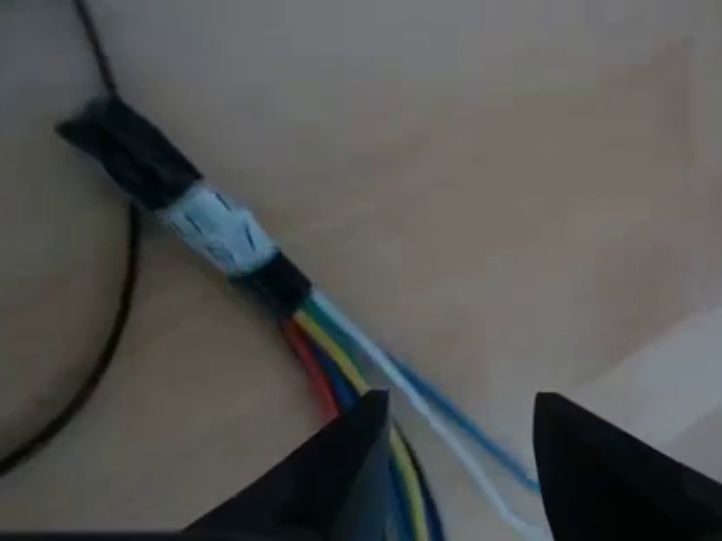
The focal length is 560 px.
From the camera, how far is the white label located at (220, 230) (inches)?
4
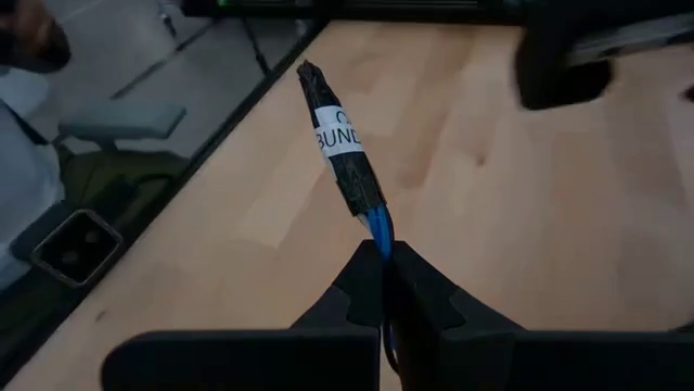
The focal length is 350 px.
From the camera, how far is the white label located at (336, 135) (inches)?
4
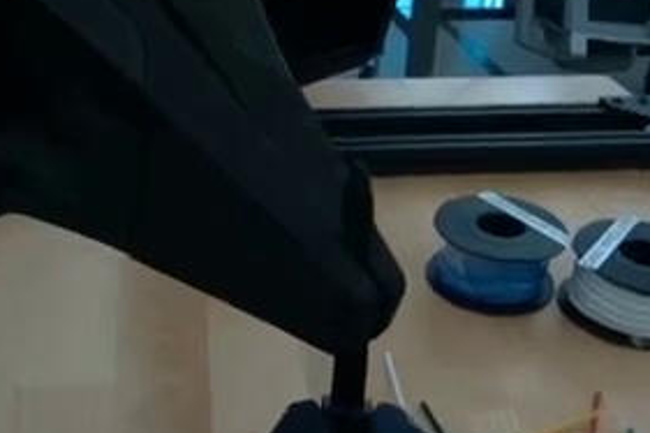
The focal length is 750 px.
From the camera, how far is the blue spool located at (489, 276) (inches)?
15
